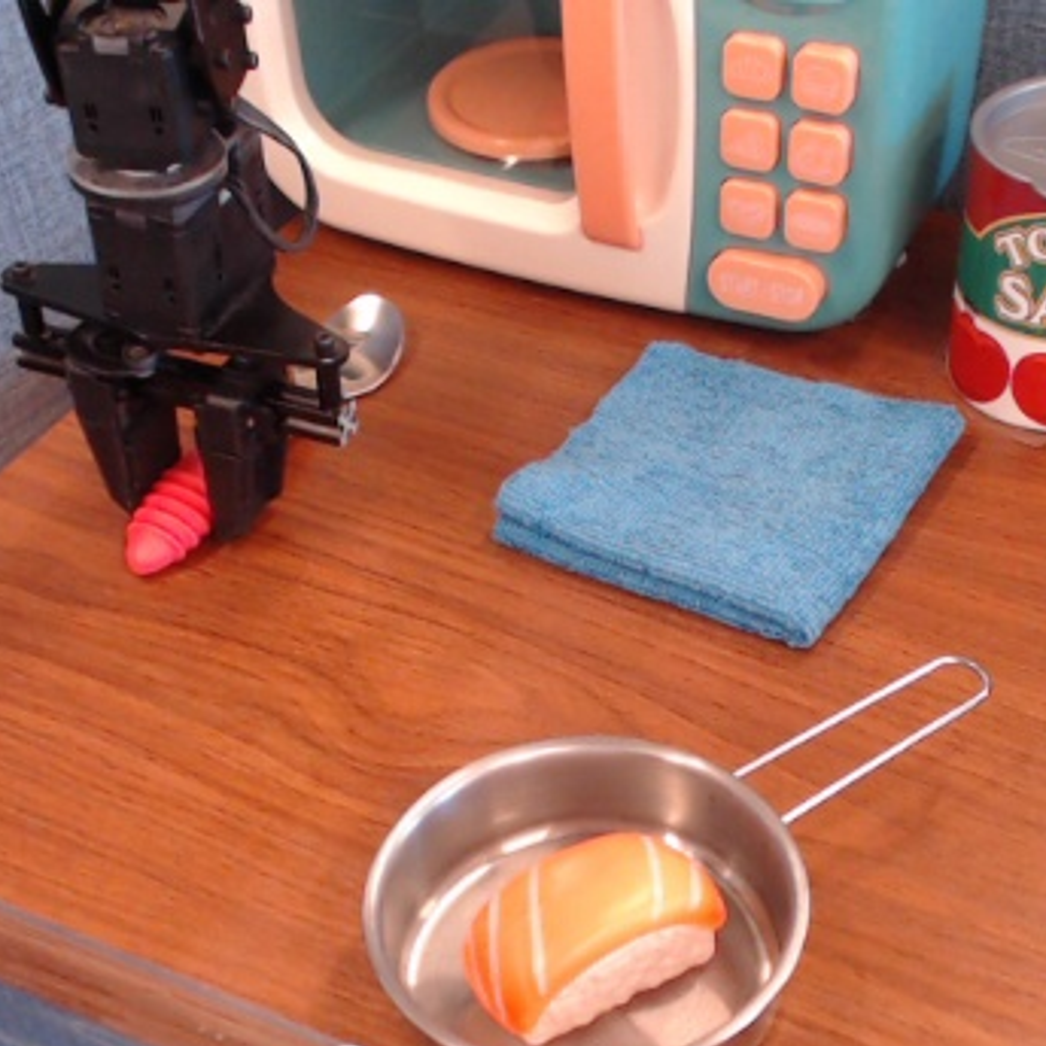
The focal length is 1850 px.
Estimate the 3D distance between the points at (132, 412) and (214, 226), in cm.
6.7
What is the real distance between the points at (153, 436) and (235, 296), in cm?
5.8
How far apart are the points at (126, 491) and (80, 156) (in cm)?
10.5
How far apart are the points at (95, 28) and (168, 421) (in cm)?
12.8
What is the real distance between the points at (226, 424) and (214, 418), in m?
0.004
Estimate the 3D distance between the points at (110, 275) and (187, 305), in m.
0.022
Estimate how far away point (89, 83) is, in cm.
44.5
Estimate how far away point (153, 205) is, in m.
0.458
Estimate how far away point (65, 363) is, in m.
0.508
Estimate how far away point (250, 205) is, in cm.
49.8
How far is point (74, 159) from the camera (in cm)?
46.5
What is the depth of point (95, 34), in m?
0.441
